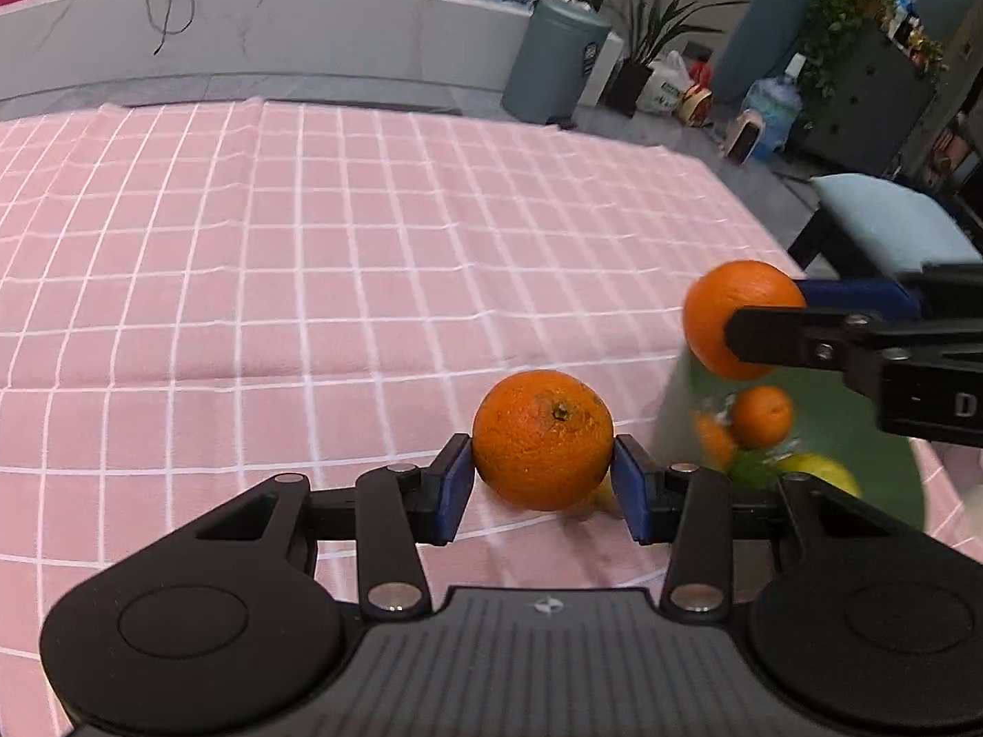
Input: Can you estimate how wide the orange seen at (543, 431) actually is, in cm?
Output: 3.9 cm
Input: Need depth of the pink checked cloth seen at (233, 295) from the camera. I need it in cm.
Output: 26.8 cm
Input: Of the two, the potted plant seen at (650, 24) and the grey bin seen at (562, 43), which is closest to the camera?
Output: The grey bin
